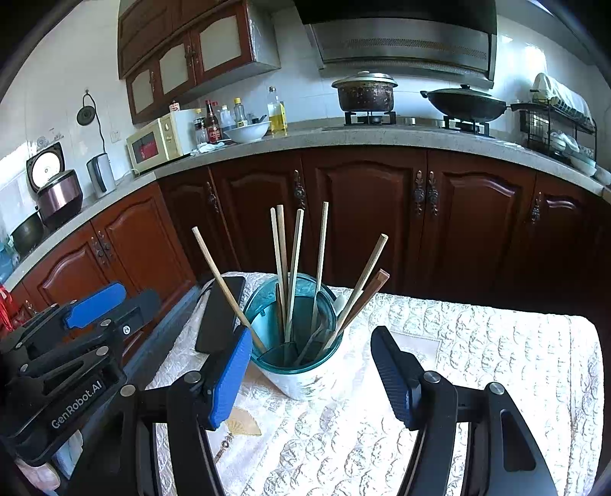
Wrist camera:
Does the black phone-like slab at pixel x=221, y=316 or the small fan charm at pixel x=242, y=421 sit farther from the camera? the black phone-like slab
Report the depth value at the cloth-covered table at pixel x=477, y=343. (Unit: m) 0.279 m
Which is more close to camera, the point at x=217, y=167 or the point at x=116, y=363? the point at x=116, y=363
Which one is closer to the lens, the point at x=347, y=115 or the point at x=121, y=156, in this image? the point at x=347, y=115
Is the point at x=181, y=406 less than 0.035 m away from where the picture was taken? no
